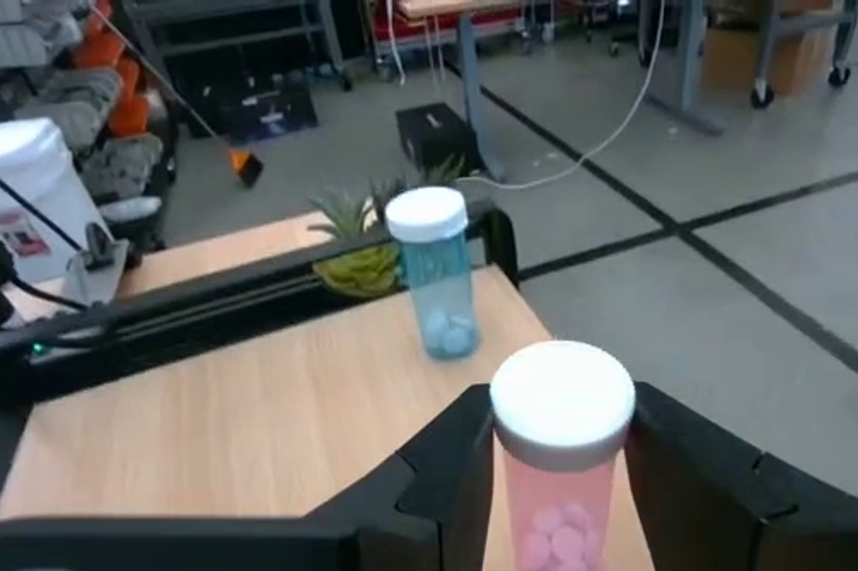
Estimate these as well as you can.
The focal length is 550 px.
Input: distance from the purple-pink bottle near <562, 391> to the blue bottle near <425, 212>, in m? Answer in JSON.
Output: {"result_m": 0.102}
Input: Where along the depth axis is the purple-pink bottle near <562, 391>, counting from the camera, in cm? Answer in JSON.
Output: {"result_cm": 9.9}
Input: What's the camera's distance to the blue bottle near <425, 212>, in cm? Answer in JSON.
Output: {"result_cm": 18.2}
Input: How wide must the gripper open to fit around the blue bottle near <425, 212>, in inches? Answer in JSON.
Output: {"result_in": 0.9}
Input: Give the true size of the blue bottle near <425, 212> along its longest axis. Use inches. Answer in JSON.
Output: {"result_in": 2.6}
